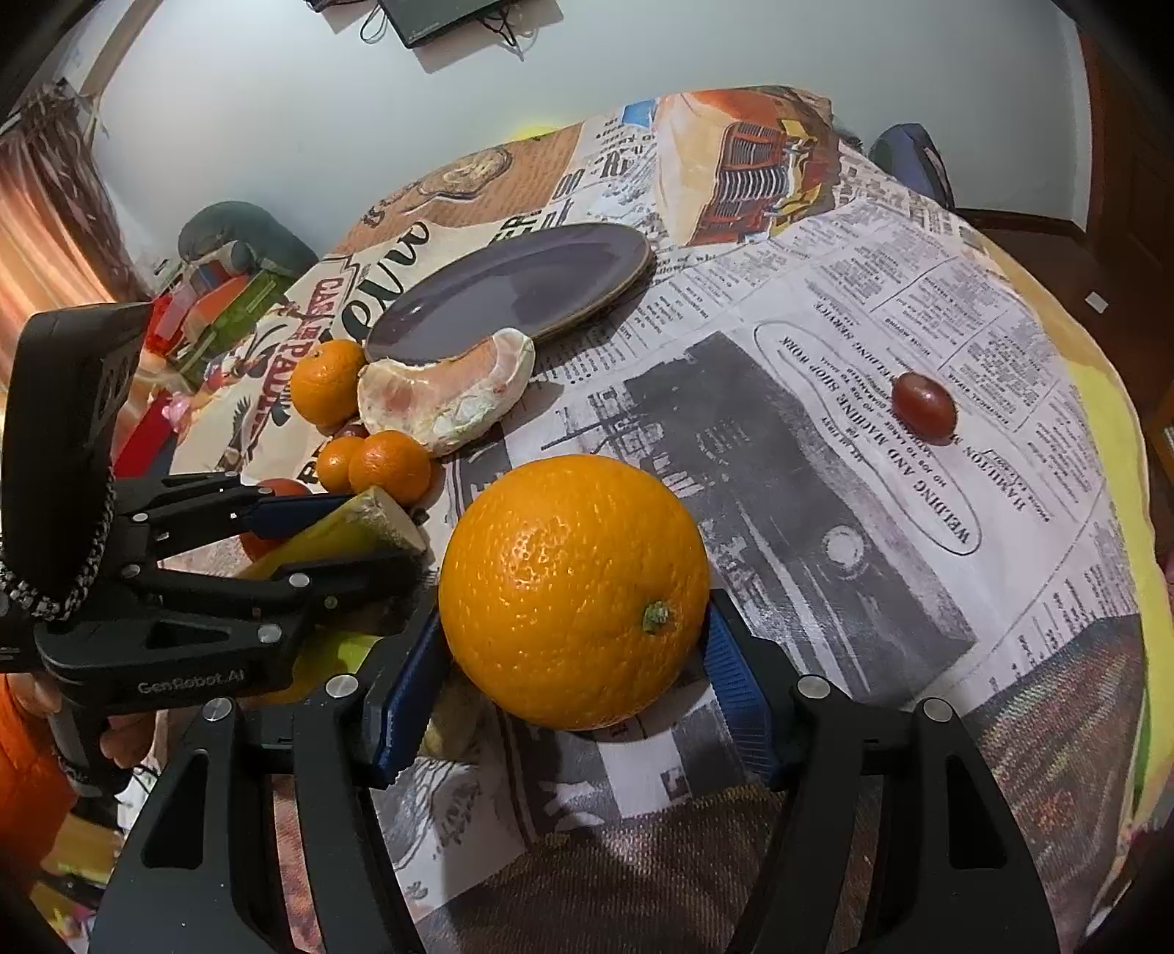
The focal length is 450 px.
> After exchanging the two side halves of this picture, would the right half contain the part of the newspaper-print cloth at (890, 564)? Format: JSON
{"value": "no"}
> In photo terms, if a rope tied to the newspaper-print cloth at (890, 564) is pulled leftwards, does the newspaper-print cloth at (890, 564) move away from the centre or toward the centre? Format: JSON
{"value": "toward the centre"}
